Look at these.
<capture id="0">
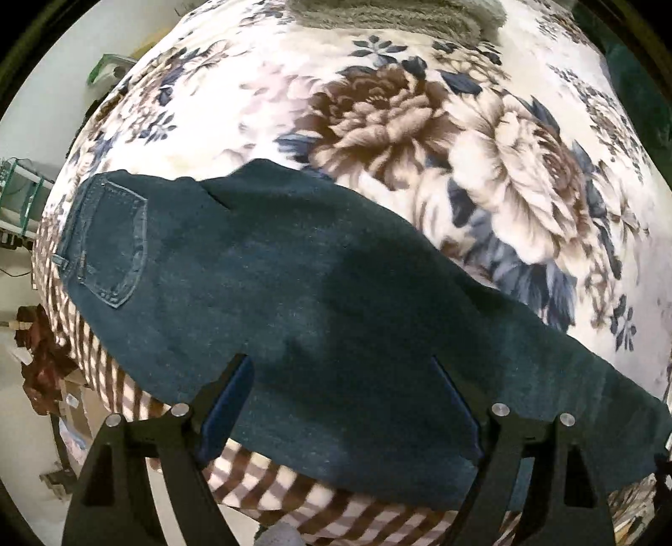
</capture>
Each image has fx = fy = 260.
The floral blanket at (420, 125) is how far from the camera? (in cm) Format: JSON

{"value_cm": 18.7}

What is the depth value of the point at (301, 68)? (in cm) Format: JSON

{"value_cm": 21.7}

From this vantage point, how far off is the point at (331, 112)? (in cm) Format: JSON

{"value_cm": 19.9}

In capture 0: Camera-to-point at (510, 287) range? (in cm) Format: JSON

{"value_cm": 15.6}

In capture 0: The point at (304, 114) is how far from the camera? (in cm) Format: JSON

{"value_cm": 20.2}

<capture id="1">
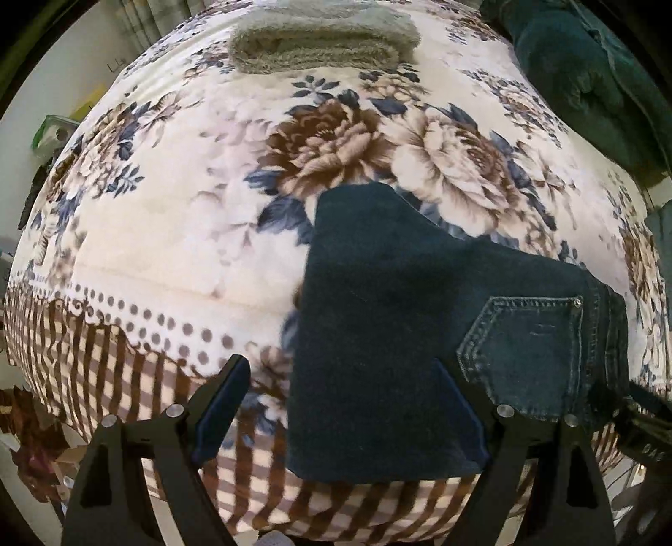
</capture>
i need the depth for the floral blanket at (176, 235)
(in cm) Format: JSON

{"value_cm": 21.4}

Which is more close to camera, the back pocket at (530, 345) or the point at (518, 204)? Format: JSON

{"value": "back pocket at (530, 345)"}

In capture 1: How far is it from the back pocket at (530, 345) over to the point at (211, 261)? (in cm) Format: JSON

{"value_cm": 28.0}

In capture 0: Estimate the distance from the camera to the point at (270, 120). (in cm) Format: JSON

{"value_cm": 20.6}

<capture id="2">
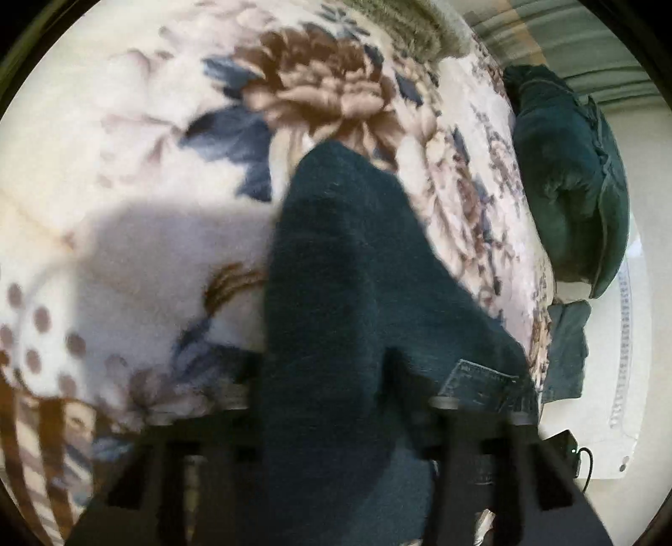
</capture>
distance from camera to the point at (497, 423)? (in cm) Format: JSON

{"value_cm": 5.8}

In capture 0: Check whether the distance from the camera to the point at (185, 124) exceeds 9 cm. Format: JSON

{"value": true}

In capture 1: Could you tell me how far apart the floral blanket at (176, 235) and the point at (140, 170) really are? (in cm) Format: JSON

{"value_cm": 13.9}

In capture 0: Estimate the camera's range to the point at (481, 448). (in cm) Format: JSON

{"value_cm": 5.7}

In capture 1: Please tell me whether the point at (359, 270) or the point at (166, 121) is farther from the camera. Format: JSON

{"value": "point at (166, 121)"}

